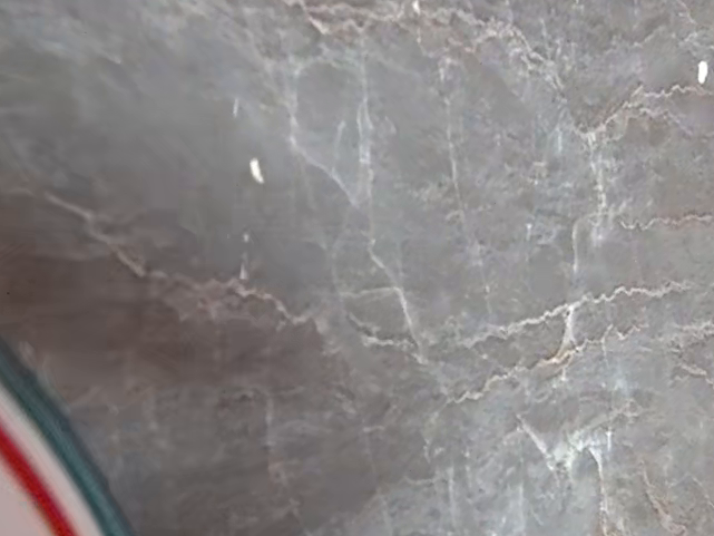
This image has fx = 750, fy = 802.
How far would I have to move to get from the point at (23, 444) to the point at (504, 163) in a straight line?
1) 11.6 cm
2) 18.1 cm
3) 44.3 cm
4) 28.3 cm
1
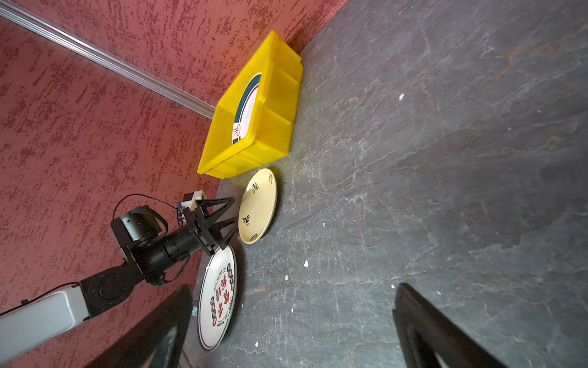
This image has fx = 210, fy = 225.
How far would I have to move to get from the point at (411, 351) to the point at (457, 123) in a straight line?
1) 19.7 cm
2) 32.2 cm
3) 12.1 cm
1
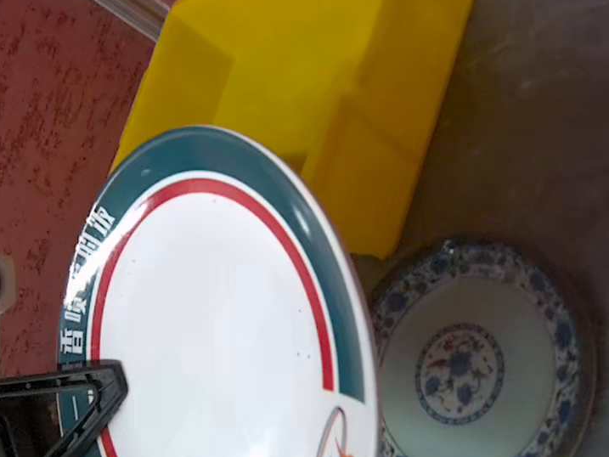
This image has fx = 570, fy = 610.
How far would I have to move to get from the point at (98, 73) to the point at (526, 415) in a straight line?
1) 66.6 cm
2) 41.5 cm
1
